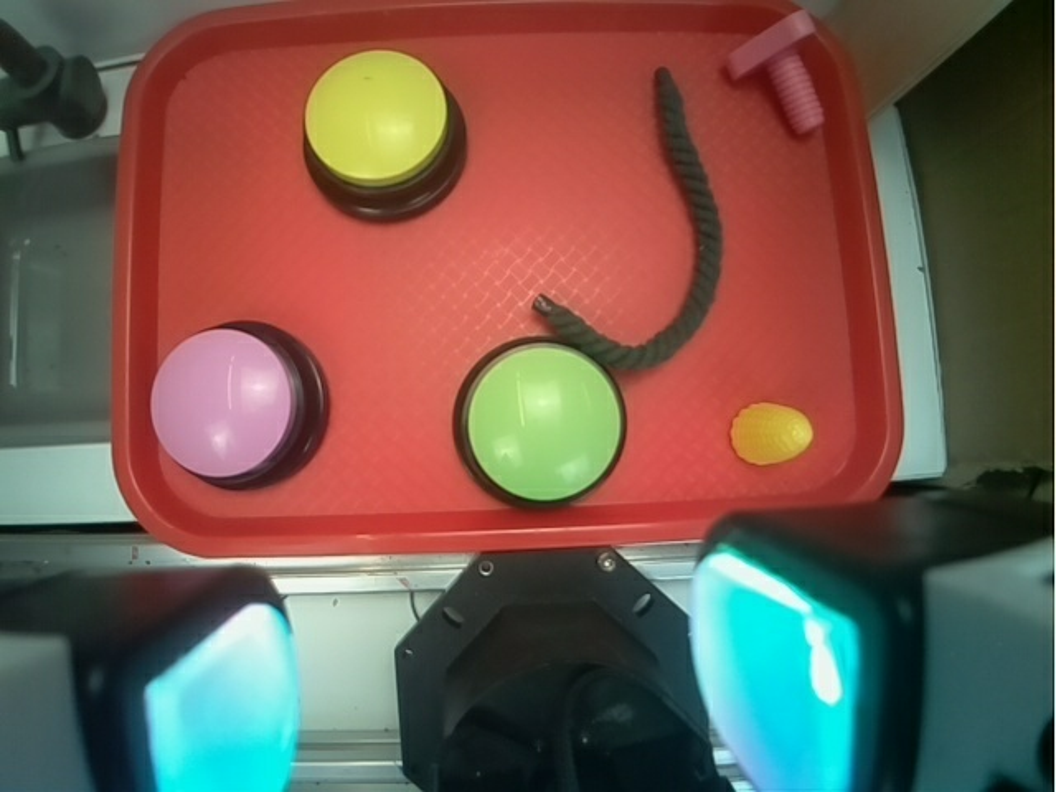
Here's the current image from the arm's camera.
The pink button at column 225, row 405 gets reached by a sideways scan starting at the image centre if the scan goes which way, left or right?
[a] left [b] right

a

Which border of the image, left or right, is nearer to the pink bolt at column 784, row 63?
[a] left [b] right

b

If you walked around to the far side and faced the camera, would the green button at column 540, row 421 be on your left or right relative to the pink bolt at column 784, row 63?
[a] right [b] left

a

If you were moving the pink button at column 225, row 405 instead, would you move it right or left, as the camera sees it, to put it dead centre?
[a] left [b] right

b

